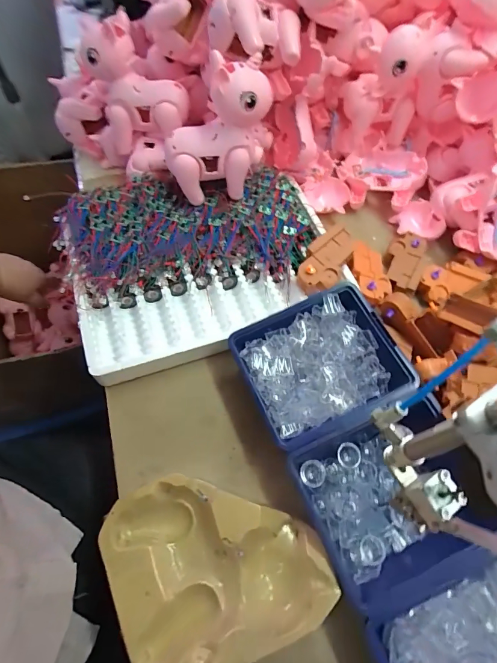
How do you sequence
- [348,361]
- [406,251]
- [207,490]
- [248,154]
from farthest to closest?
[406,251] → [248,154] → [348,361] → [207,490]

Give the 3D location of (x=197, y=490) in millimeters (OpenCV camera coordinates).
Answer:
(-50, 153, 354)

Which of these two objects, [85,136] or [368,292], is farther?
[85,136]

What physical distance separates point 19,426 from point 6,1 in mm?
1112

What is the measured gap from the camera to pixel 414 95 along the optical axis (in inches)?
20.49

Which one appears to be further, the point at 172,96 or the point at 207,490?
the point at 172,96

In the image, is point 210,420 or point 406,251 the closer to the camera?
point 210,420

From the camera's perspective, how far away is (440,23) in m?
0.484

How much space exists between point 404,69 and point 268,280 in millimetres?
325

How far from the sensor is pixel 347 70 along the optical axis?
521 mm

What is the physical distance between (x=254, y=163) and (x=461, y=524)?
0.452 m

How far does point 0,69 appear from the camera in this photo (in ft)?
3.499

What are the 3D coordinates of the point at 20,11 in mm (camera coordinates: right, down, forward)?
(-598, -840, 960)

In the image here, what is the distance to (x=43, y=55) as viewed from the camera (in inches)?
39.69

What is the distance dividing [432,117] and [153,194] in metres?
0.428

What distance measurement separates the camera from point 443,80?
492mm

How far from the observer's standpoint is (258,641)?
0.984 feet

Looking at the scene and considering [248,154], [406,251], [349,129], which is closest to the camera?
[248,154]

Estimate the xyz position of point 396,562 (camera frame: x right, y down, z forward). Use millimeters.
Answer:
(143, 225, 355)

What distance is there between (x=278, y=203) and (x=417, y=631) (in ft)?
1.625

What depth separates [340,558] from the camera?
1.132 feet

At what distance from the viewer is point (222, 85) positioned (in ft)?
1.323

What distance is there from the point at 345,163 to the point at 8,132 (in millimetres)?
1272
